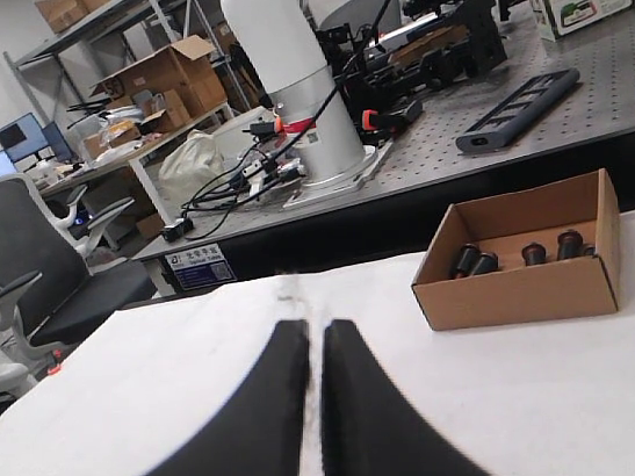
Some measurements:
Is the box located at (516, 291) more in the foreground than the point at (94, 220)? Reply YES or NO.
YES.

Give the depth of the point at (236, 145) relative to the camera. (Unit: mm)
About 3546 mm.

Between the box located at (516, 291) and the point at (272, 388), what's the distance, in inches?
Best guess: 15.5 in.

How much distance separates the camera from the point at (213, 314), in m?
About 0.758 m from the camera.

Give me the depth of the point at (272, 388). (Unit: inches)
Its depth is about 3.6 in.

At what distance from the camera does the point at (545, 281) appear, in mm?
The point at (545, 281) sits about 433 mm away.

